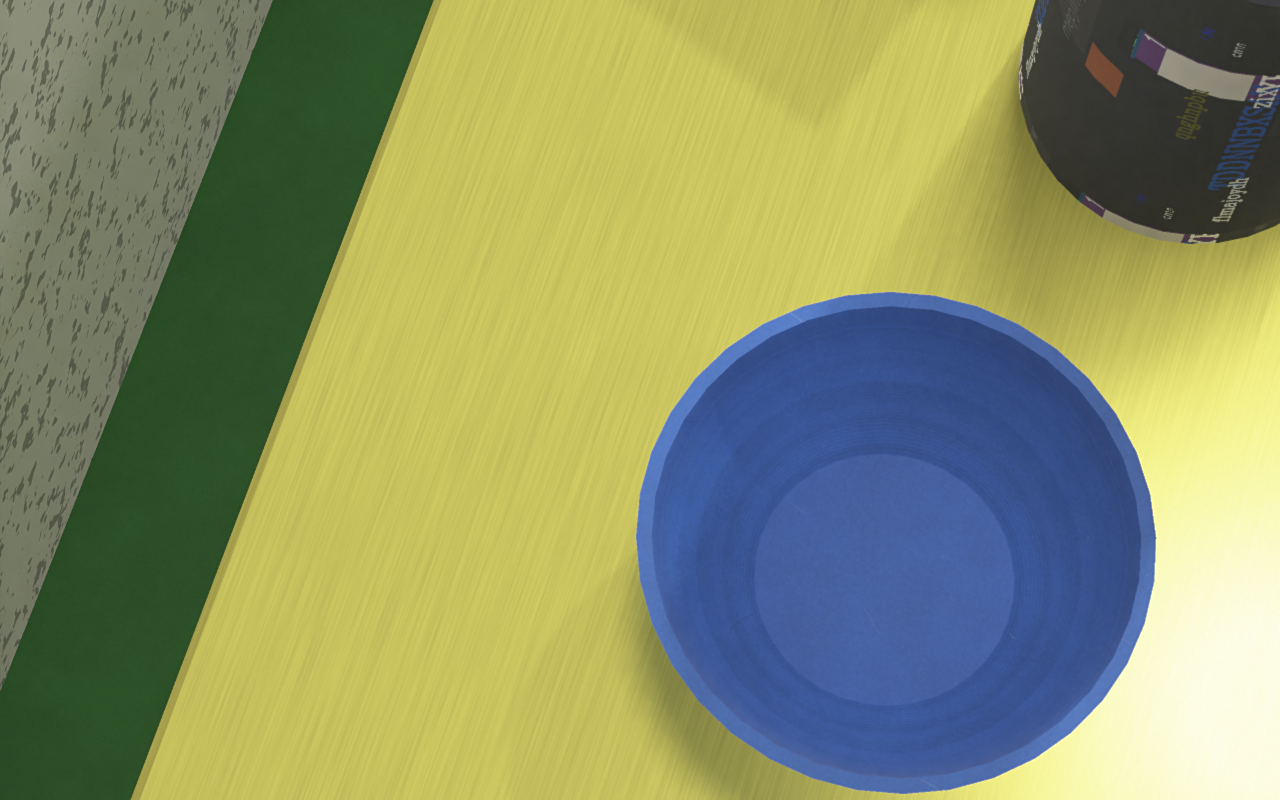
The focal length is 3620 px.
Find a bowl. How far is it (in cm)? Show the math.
Pixel: (896, 542)
Opposite edges: (714, 360), (1078, 724)
Size in pixels = sqrt((1078 - 714)^2 + (724 - 360)^2) = 515 px
Real size: about 9.9 cm
Distance = focal length * real size / size in pixels = 3620 * 9.9 / 515 = 69.6 cm
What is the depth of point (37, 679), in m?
1.46
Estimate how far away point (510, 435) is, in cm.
73.6
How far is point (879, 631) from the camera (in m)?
0.72
